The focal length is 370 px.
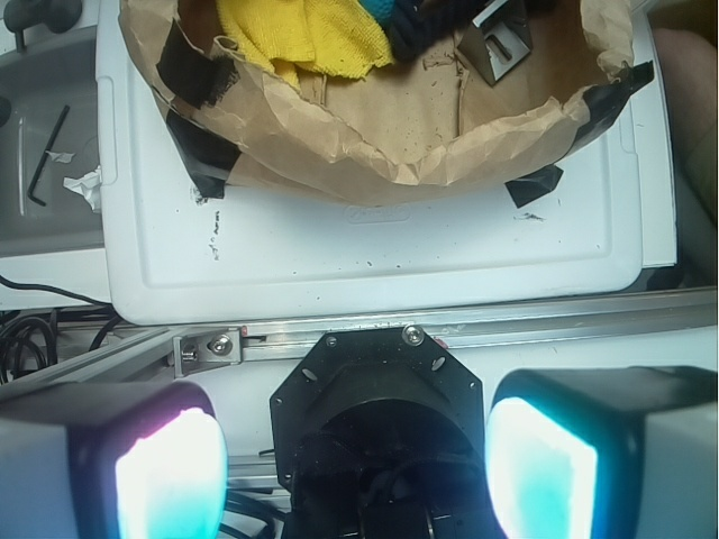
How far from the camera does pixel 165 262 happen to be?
278mm

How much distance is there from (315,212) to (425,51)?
0.143 metres

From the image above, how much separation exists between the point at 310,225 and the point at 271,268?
44 millimetres

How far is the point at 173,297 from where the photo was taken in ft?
0.917

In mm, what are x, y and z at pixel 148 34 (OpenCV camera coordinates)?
(-80, -100, 145)

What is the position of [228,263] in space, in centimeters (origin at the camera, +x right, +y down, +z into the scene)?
(-8.5, -0.9, 27.9)

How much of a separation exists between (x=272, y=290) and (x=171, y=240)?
8.6cm

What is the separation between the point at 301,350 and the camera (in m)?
0.284

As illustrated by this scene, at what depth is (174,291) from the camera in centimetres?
27.9

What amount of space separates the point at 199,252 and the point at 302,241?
79mm

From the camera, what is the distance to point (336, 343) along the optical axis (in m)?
0.268

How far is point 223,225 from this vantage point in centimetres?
27.7

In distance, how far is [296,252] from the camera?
279 millimetres

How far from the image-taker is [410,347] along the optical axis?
0.864 feet
